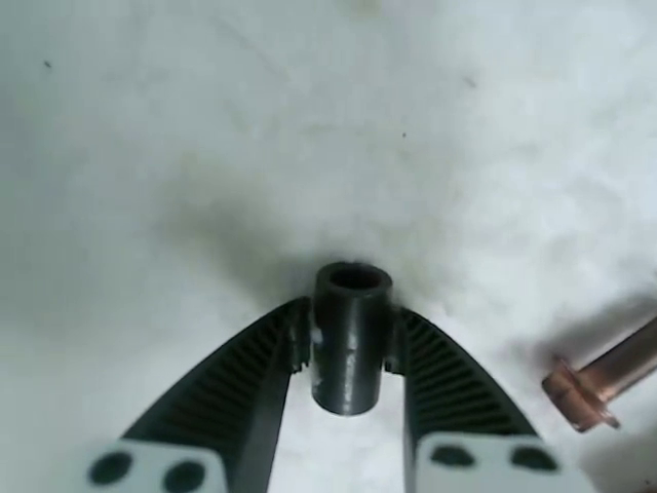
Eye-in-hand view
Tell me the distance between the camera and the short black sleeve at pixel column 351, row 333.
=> 10.7 cm
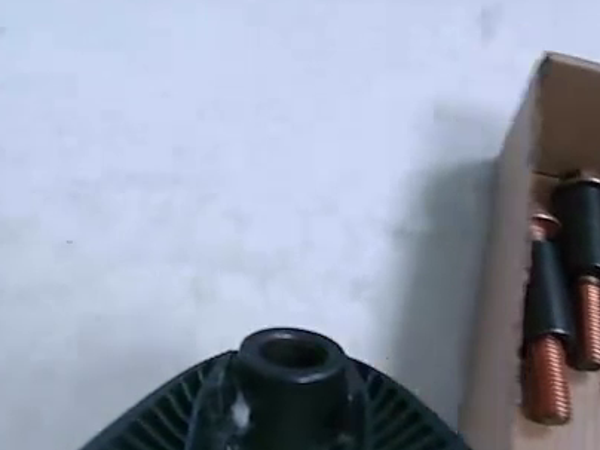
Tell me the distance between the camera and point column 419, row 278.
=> 22.8 cm
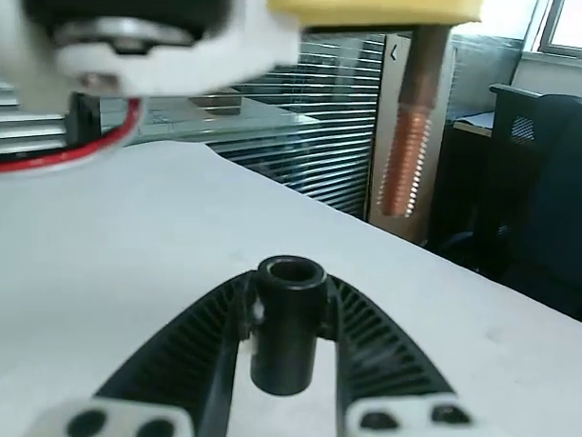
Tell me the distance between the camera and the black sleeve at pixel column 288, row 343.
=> 12.2 cm
